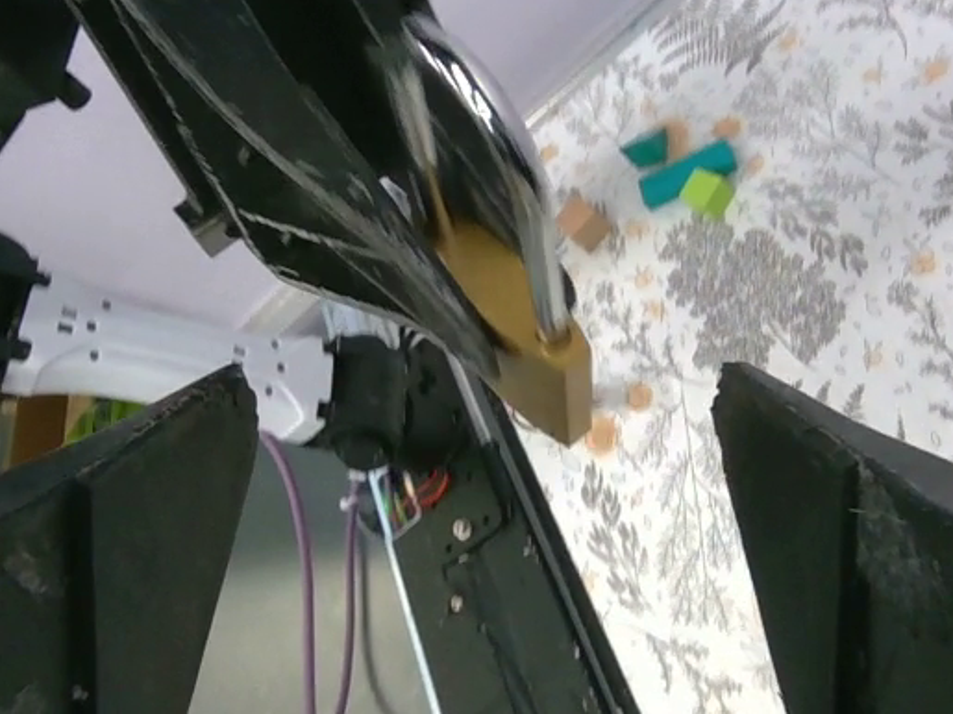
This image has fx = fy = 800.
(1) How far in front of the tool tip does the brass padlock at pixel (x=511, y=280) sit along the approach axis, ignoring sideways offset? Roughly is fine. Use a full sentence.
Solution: The forward offset of the brass padlock at pixel (x=511, y=280) from the gripper's fingertips along the tool axis is 4 centimeters.
